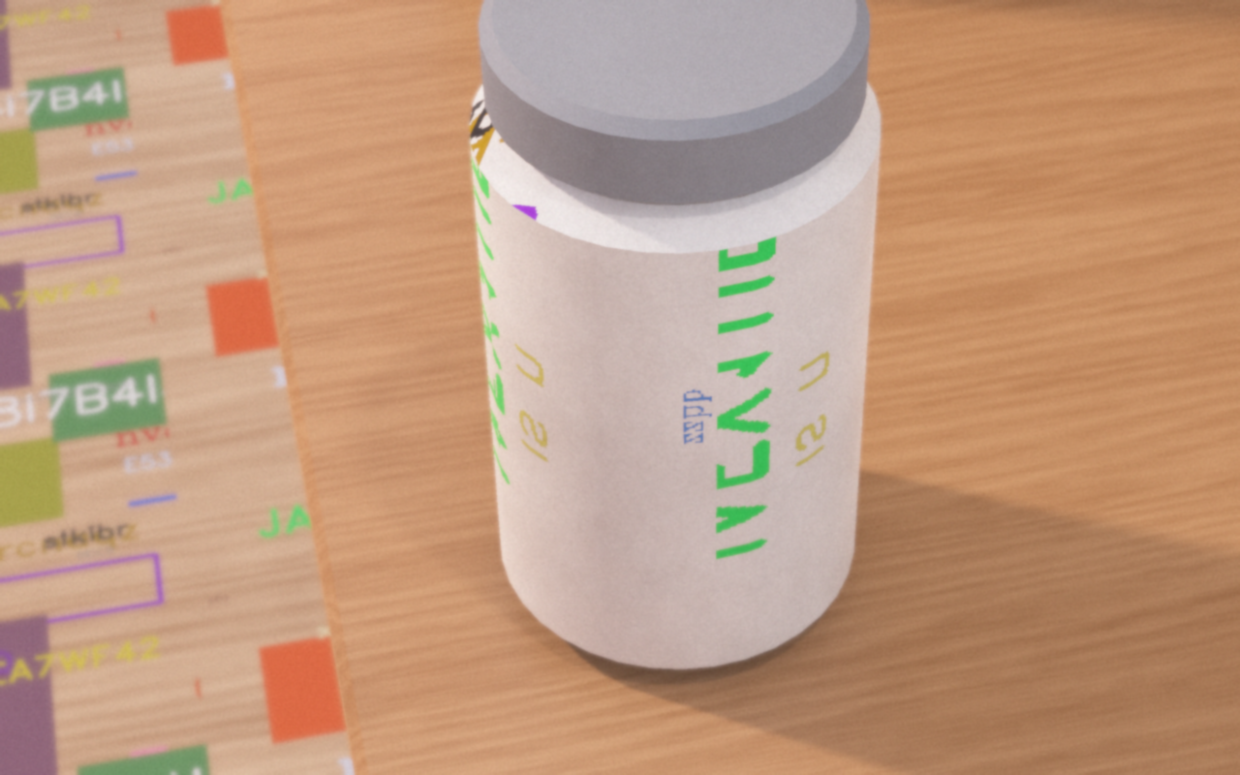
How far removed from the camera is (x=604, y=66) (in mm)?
352

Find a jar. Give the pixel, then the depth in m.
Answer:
[676, 313], 0.361 m

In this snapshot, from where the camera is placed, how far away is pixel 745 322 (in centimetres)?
36.5

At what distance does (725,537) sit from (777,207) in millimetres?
63

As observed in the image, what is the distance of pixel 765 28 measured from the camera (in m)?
0.36

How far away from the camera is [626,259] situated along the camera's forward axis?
0.36 m

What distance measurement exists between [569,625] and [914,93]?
6.83 inches

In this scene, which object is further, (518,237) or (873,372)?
(873,372)

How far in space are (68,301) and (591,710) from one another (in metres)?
1.39

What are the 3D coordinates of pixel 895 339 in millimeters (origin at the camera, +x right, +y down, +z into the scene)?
(53, -9, 482)

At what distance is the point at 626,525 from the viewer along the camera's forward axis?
393 mm

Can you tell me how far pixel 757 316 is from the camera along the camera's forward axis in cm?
36.5

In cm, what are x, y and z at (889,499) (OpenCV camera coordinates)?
(4.8, 2.0, 45.1)

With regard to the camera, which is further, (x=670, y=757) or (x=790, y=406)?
(x=670, y=757)

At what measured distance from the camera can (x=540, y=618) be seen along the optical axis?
1.387 feet

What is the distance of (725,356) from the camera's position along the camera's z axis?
1.208 ft

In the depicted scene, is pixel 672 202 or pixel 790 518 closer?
pixel 672 202

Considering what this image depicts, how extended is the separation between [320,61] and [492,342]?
0.581 feet
